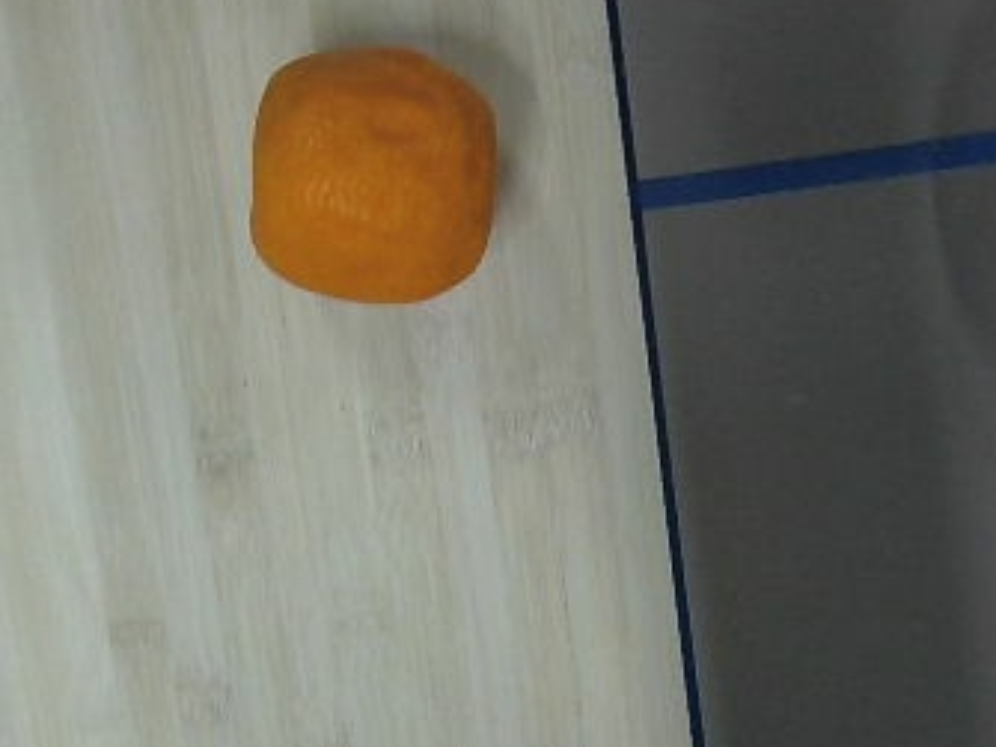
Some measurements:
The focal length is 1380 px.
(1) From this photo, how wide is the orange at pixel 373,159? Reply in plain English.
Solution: Looks like 2.6 inches.
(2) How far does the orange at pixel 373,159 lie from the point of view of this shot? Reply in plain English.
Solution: Around 14.3 inches.
